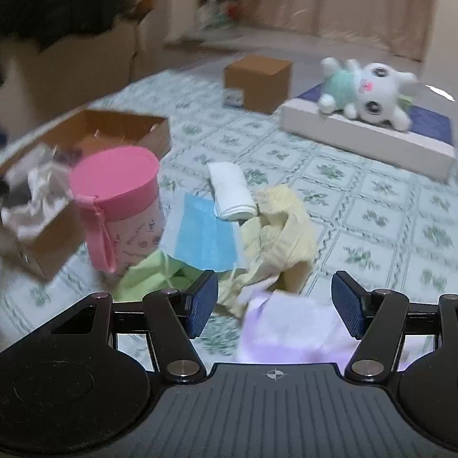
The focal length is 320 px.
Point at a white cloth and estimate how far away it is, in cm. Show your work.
Pixel: (234, 204)
Endpoints: (214, 193), (247, 187)
Apparent span = sqrt((247 - 214)^2 + (193 - 187)^2) = 34 px
Real span ≈ 4.7 cm
Depth = focal length * real span / apparent span = 320 * 4.7 / 34 = 44.2 cm
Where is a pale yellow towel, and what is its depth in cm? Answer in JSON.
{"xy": [283, 257], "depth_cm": 27.3}
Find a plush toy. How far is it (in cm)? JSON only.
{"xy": [368, 93], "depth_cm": 54.7}
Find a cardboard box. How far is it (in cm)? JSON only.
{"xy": [258, 82], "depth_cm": 67.8}
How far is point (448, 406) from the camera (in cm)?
4.1
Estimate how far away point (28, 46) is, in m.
1.040
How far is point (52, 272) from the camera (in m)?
0.302
